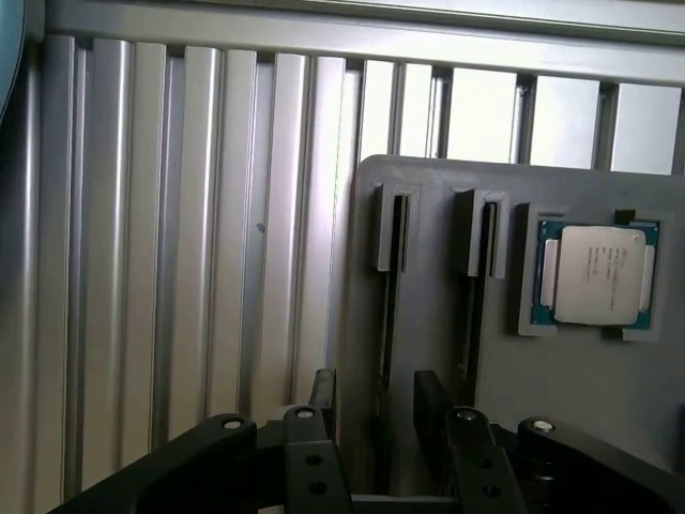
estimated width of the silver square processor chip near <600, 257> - 3.7 cm
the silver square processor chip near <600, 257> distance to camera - 17.8 cm
